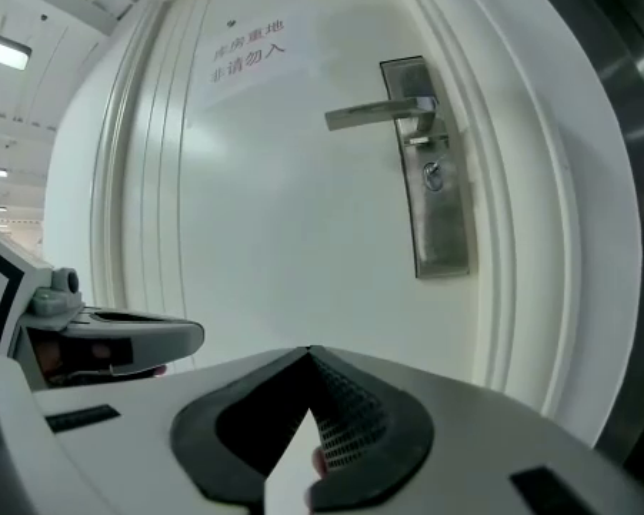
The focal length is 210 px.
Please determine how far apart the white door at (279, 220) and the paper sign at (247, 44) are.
41.1cm
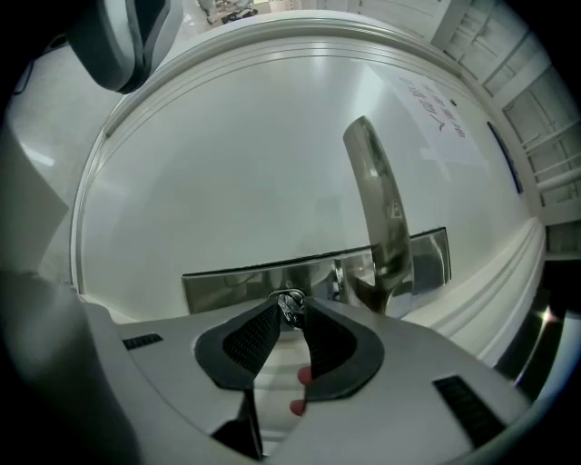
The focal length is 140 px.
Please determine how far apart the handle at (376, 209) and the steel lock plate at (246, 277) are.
12.4cm
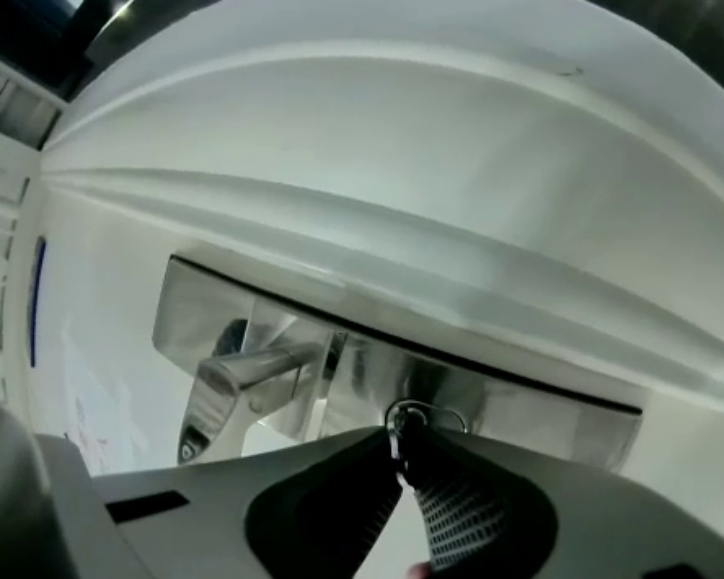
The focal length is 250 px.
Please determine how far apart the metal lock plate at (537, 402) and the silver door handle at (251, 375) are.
13.3cm
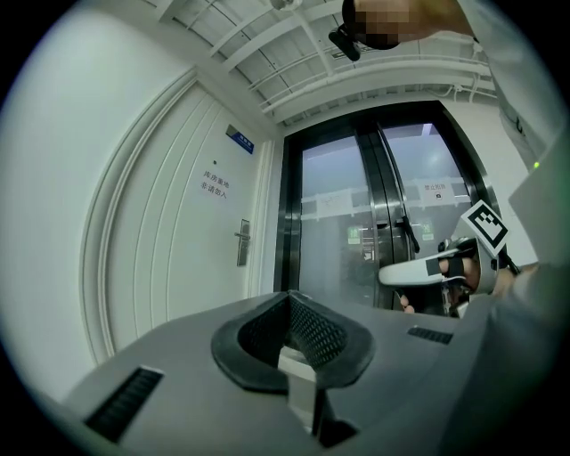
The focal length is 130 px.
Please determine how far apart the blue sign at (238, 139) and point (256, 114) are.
44.5cm
